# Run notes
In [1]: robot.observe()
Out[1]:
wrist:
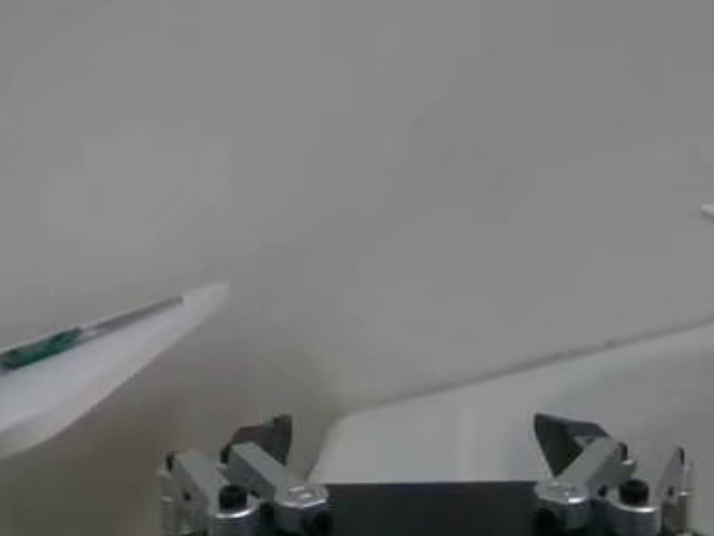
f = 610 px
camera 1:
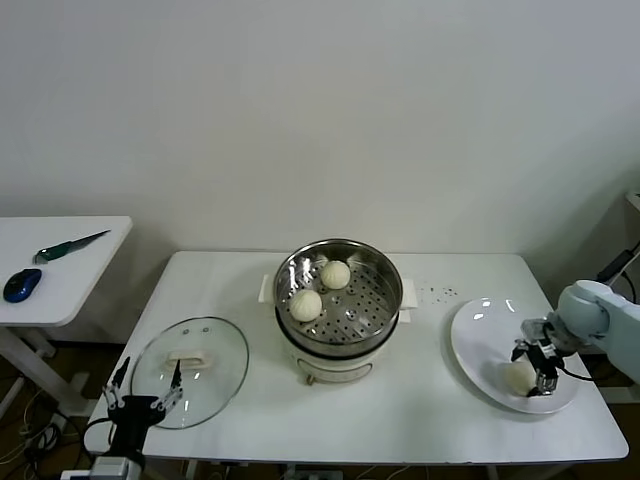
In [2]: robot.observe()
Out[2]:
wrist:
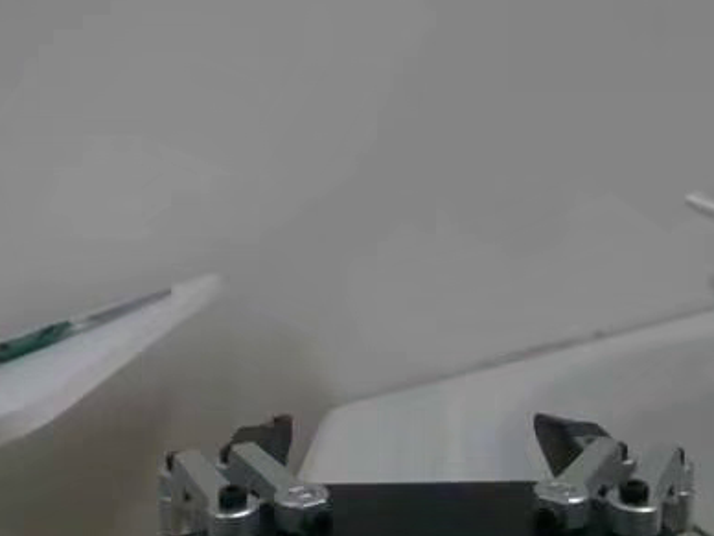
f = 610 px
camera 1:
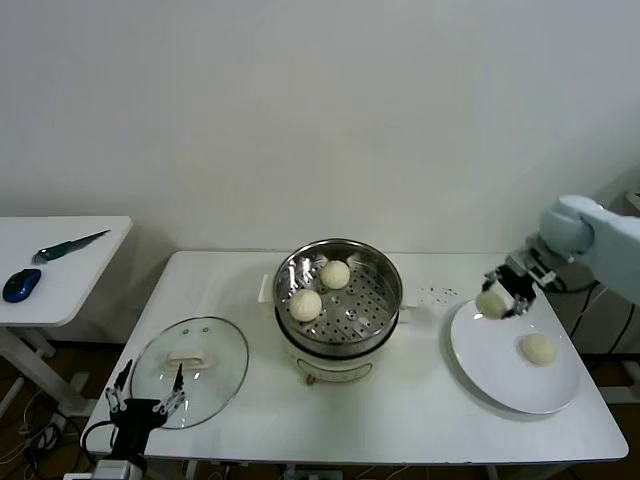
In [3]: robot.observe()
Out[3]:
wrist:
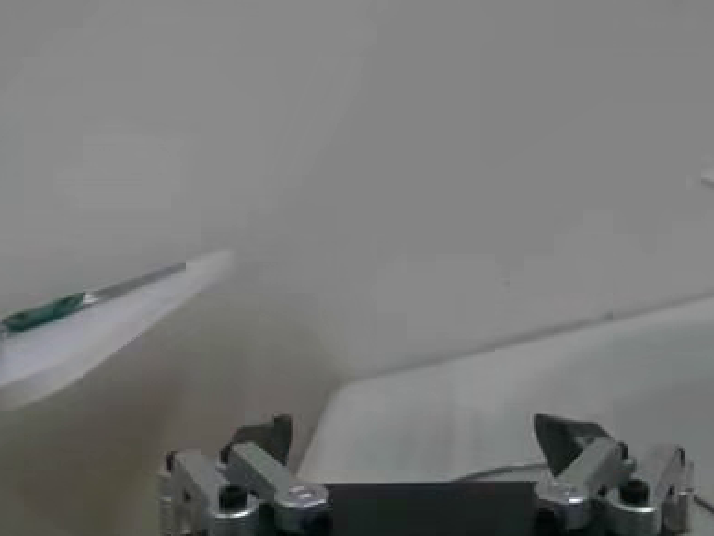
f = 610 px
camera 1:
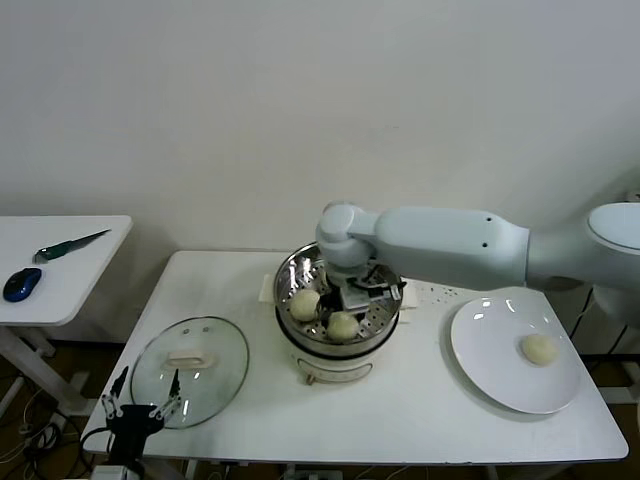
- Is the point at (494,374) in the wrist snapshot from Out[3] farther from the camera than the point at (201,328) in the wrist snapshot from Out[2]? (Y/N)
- N
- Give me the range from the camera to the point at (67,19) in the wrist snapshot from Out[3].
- about 674 mm
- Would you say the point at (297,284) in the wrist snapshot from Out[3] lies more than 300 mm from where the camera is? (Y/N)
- Y
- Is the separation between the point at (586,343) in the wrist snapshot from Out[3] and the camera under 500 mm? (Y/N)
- N
